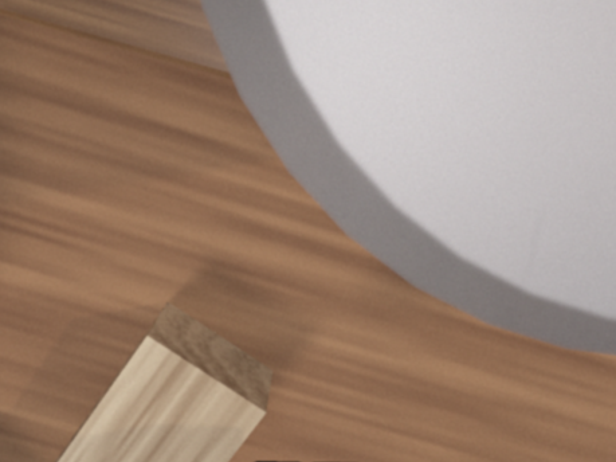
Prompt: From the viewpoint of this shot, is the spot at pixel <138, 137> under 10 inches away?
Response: Yes

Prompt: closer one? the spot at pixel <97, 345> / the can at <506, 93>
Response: The can at <506, 93>

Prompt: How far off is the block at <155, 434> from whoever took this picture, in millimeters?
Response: 162 millimeters

